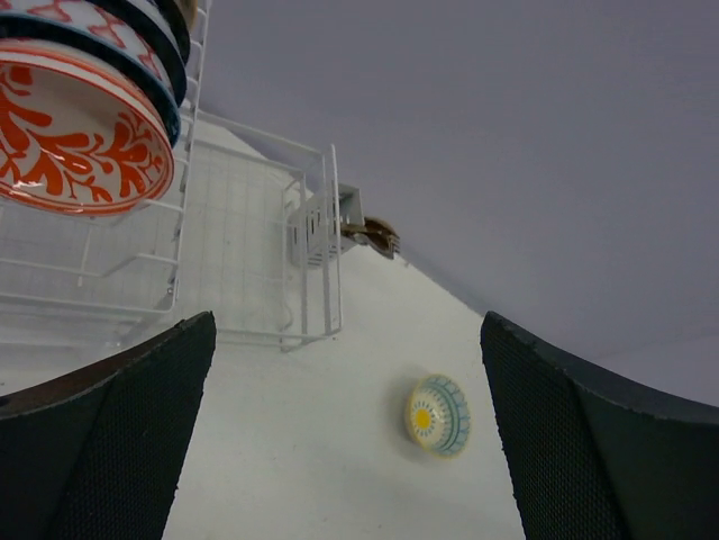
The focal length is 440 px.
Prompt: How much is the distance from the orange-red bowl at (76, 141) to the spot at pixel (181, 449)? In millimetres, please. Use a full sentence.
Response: The estimated distance from the spot at pixel (181, 449) to the orange-red bowl at (76, 141) is 242 mm.

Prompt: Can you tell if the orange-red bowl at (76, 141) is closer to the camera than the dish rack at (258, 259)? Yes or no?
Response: yes

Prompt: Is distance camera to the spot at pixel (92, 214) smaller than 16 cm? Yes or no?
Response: no

